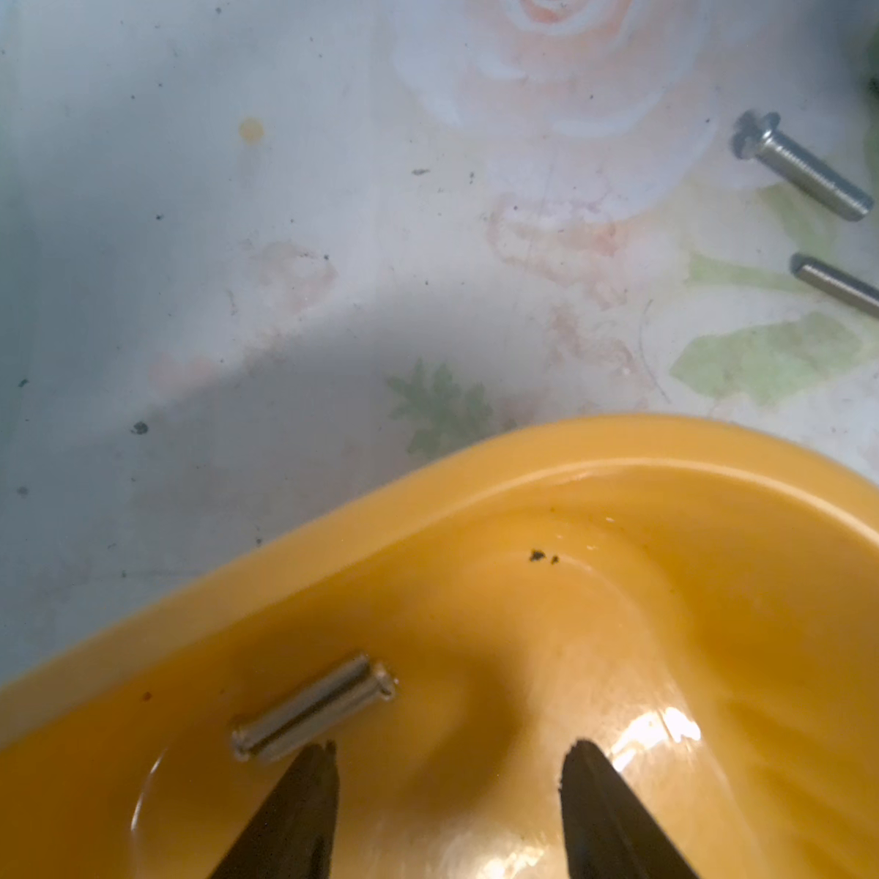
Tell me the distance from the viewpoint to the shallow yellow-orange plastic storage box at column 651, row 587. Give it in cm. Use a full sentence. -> The depth at the shallow yellow-orange plastic storage box at column 651, row 587 is 10.9 cm.
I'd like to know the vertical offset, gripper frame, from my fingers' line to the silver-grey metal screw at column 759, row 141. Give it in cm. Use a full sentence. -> On the wrist cam picture, the silver-grey metal screw at column 759, row 141 is away from where the fingers aim, vertically, by 10.0 cm up.
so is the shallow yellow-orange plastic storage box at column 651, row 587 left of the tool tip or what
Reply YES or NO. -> NO
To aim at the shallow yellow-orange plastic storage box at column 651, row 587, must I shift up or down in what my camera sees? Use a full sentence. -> In the wrist camera frame, the gripper points at the shallow yellow-orange plastic storage box at column 651, row 587 by going up.
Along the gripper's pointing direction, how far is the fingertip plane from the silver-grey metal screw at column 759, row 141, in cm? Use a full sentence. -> The axial distance from the jaws to the silver-grey metal screw at column 759, row 141 is 7.7 cm.
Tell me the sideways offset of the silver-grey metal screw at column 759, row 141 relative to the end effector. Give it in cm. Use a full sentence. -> To line the gripper up with the silver-grey metal screw at column 759, row 141, it needs to move 7.5 cm to the right.
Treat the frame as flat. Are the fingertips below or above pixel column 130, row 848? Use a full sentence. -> In the frame, the fingertips are above pixel column 130, row 848.
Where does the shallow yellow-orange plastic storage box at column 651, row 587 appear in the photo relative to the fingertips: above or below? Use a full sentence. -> In the photo, the shallow yellow-orange plastic storage box at column 651, row 587 is above the fingertips.
